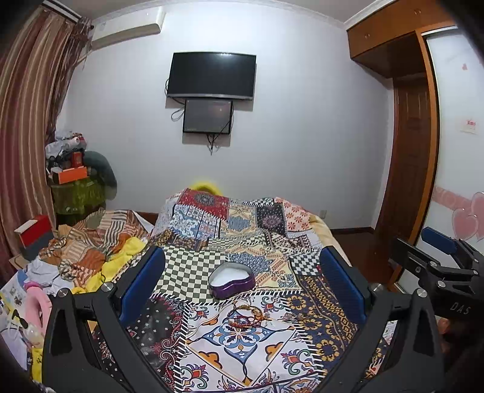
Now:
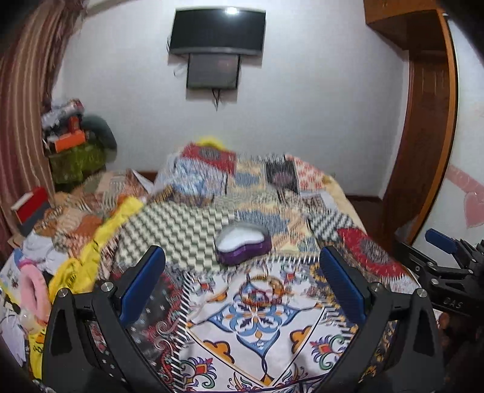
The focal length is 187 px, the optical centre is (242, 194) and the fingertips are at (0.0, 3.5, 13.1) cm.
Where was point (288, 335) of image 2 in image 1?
[263, 348]
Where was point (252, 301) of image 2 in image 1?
[237, 324]
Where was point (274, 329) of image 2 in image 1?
[253, 343]
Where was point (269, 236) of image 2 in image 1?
[253, 275]
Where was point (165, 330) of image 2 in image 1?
[168, 345]
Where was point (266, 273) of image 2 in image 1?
[250, 303]
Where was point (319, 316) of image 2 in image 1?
[290, 335]
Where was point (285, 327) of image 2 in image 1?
[262, 342]
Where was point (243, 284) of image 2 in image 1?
[230, 312]
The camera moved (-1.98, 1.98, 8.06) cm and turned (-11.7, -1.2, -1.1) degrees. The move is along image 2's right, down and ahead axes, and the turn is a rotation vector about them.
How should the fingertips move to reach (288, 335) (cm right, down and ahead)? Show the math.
Match in image 1: (263, 348)
Lens distortion: too large to triangulate
Estimated depth ≈ 16.2 cm
Right of the camera ≈ 5.2 cm
Down from the camera ≈ 15.9 cm
From the fingertips = (right, down, depth) − fingertips = (5.2, 15.9, 16.2) − (0.0, 3.5, 13.1) = (5.2, 12.4, 3.1) cm
Between the fingers? no
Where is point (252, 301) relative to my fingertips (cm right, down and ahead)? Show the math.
Match in image 1: (237, 324)
Lens distortion: too large to triangulate
Estimated depth ≈ 21.7 cm
Right of the camera ≈ 1.3 cm
Down from the camera ≈ 14.0 cm
From the fingertips = (right, down, depth) − fingertips = (1.3, 14.0, 21.7) − (0.0, 3.5, 13.1) = (1.3, 10.5, 8.6) cm
Between the fingers? no
